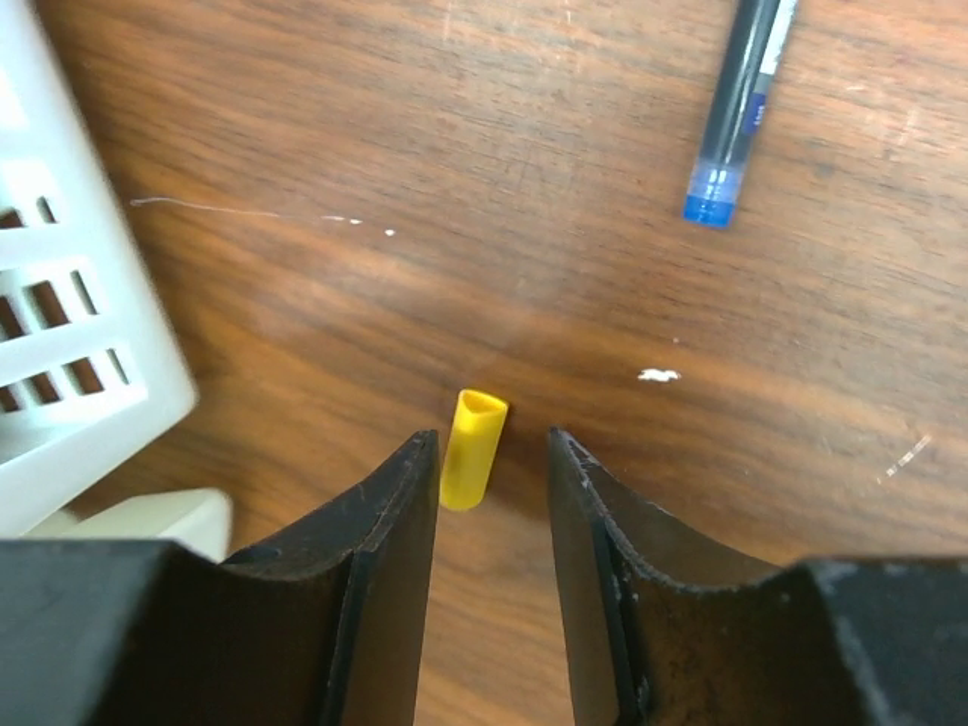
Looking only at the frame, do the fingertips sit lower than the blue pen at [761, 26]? Yes
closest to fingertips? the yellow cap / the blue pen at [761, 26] The yellow cap
